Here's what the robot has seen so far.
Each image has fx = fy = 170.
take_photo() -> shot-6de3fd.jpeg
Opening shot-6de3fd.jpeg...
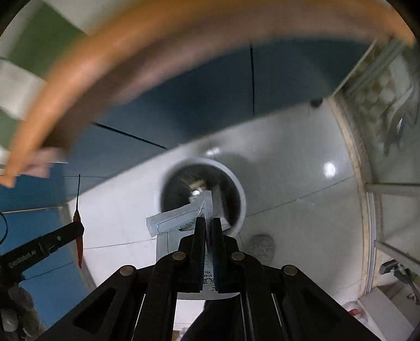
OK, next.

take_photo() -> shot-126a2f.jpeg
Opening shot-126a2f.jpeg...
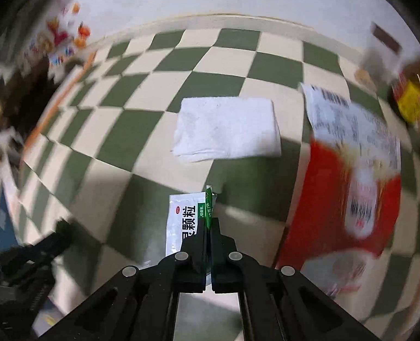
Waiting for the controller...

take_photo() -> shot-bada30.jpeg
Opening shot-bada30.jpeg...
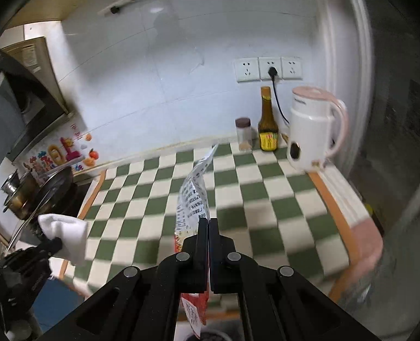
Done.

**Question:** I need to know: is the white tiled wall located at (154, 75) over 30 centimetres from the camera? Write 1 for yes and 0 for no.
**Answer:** 1

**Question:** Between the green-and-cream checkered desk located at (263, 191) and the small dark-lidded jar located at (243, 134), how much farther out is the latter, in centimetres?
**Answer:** 13.5 centimetres

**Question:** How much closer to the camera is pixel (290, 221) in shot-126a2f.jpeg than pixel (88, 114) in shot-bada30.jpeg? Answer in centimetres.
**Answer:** 45.0 centimetres

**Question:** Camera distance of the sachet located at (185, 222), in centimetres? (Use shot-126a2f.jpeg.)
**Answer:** 12.1 centimetres

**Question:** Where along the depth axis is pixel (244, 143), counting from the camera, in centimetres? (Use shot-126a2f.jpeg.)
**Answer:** 14.3 centimetres

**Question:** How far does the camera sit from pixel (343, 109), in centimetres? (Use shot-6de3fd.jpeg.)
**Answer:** 54.8 centimetres

